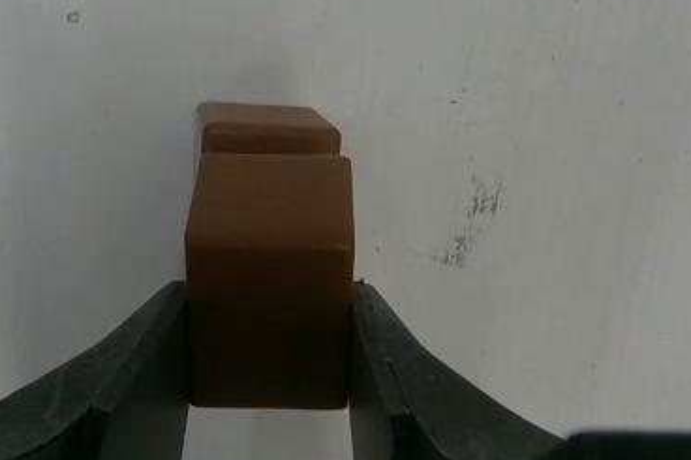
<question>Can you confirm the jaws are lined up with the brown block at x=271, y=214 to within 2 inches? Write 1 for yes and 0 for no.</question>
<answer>1</answer>
